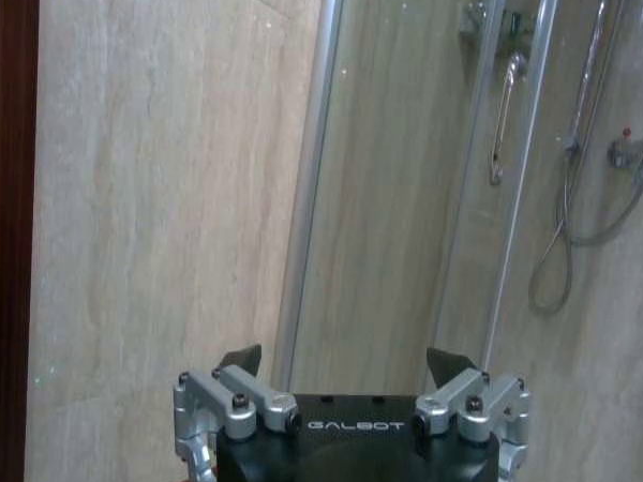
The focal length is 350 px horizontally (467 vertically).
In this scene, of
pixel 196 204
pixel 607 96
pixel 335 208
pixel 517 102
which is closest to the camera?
pixel 517 102

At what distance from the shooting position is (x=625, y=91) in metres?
1.035

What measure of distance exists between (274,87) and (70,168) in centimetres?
38.2

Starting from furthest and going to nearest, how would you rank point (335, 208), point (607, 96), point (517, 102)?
point (607, 96) → point (335, 208) → point (517, 102)

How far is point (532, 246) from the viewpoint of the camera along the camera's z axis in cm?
119.0

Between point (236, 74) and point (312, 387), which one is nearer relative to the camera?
point (236, 74)

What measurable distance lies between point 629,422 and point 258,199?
1.160 metres

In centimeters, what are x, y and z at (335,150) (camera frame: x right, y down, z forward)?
(3.0, -14.9, 76.5)

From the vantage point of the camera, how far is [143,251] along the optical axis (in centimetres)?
60.7

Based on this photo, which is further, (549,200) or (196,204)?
(549,200)

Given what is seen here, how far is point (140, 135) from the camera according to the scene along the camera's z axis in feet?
1.876

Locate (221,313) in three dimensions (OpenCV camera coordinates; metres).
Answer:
(-0.212, 0.114, 0.739)

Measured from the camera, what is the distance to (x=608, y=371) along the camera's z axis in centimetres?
103.9

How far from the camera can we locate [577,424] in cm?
108.6

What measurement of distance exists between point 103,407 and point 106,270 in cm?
18.7

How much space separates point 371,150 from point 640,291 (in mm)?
914

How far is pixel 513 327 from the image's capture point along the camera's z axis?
4.002 feet

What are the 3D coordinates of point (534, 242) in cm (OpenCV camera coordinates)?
(72.8, 0.4, 118.6)

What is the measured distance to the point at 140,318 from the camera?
0.625 meters

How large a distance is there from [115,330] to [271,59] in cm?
47.9

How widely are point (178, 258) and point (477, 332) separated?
1.764 ft

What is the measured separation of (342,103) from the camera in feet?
2.489
